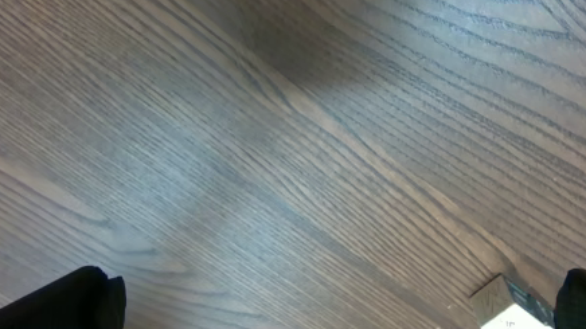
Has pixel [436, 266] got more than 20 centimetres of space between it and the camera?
Yes
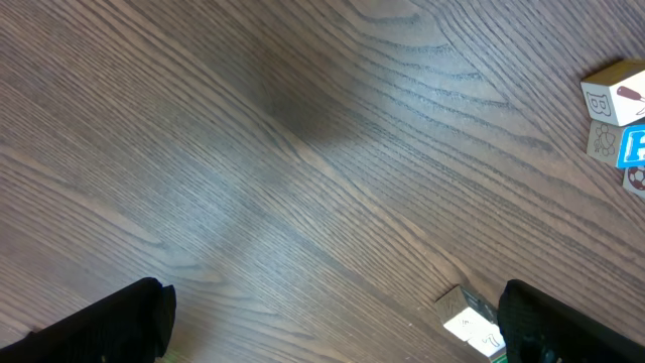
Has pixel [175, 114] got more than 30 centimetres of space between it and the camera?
No
